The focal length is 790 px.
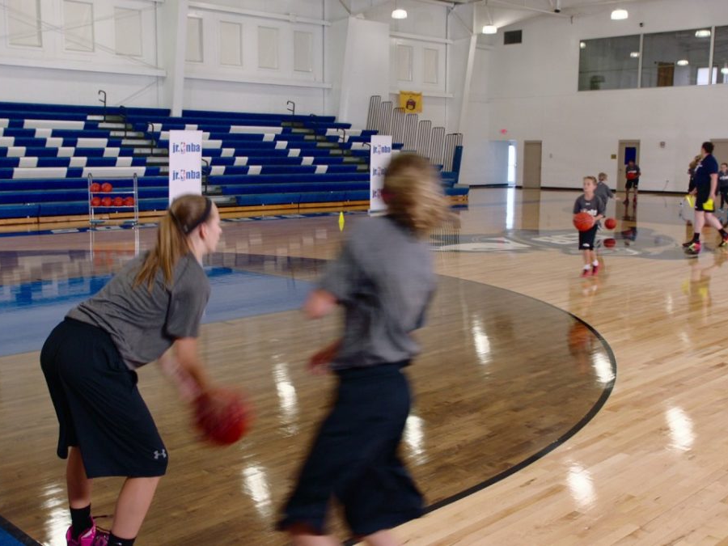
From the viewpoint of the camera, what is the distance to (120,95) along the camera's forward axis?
2304 centimetres

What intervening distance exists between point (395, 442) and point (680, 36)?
31.0 metres

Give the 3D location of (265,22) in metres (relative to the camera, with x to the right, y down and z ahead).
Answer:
(-3.23, -8.25, 26.03)

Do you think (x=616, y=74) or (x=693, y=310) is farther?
(x=616, y=74)

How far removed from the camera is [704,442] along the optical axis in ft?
14.9

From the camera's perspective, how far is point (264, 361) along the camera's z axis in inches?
248

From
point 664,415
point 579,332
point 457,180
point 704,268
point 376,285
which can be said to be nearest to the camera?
point 376,285

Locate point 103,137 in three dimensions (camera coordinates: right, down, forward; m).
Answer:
(-6.87, -3.59, 20.77)

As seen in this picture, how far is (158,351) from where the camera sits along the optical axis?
286 cm

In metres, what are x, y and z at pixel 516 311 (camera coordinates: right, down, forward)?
(1.59, 0.40, 8.35)

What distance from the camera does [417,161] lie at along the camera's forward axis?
2.54 m

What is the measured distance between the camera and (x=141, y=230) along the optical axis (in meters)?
16.1

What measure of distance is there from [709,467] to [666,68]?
29.1m

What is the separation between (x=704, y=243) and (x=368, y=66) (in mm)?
16413

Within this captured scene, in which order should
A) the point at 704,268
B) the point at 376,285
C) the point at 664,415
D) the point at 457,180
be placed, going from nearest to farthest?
the point at 376,285 → the point at 664,415 → the point at 704,268 → the point at 457,180

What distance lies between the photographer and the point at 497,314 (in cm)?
820

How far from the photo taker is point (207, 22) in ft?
80.5

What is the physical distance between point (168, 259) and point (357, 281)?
75 cm

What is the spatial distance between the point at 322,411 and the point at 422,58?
28153mm

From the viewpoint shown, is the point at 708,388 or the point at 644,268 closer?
the point at 708,388

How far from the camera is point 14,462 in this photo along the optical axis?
13.6 ft

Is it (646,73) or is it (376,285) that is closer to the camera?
(376,285)

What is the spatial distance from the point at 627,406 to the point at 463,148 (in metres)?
30.3
